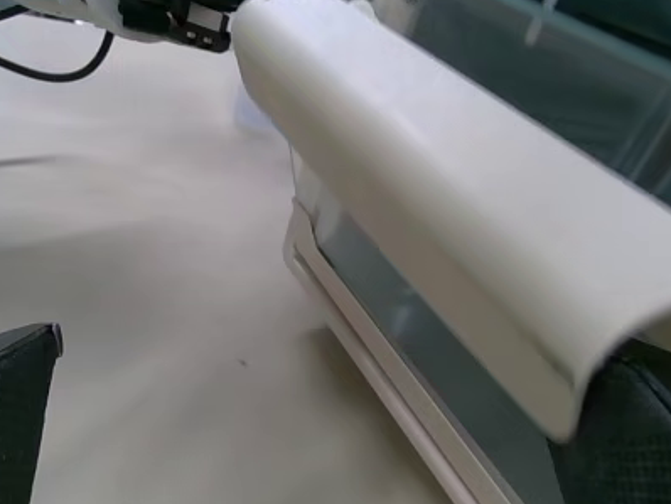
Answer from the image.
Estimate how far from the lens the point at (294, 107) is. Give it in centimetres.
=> 12.2 centimetres
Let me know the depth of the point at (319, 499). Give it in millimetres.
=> 242 millimetres
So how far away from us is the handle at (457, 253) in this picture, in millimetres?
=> 89 millimetres
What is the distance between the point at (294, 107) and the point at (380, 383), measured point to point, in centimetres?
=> 15.8 centimetres
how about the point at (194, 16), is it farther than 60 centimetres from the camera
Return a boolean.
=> false
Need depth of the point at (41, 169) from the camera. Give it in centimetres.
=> 37.4 centimetres
